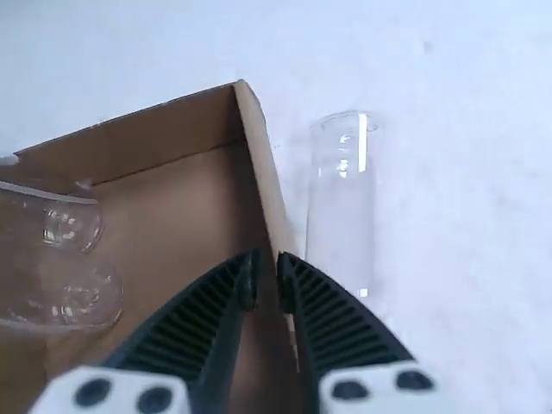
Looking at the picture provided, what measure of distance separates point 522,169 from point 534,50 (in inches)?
3.13

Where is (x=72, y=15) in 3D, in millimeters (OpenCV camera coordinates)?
(-157, -144, 290)

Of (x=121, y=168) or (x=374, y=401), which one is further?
(x=121, y=168)

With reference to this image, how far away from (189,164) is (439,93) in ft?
0.504

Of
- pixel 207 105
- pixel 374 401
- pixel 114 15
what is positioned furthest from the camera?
pixel 114 15

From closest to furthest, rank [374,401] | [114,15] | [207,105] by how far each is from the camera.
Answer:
[374,401] < [207,105] < [114,15]

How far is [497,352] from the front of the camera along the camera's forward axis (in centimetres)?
18.7

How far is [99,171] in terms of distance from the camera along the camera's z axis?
22.5 cm

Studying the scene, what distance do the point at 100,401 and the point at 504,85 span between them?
250 mm

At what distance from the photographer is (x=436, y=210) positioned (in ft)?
0.692

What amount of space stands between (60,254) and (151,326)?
6.44 inches

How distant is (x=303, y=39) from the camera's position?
0.257 meters

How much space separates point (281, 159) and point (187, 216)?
0.065 metres

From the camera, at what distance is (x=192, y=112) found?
20.4cm

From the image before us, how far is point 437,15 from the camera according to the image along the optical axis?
251mm

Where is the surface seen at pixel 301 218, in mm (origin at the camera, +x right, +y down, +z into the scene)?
(10, 6, 220)

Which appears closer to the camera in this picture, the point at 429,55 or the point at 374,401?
the point at 374,401

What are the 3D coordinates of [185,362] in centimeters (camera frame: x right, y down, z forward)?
(-2.2, 3.4, 8.5)

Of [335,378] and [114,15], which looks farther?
[114,15]

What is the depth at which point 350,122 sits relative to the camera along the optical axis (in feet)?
0.772

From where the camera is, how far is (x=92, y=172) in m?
0.225

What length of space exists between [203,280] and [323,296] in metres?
0.035

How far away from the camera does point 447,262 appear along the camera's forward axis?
0.202 metres
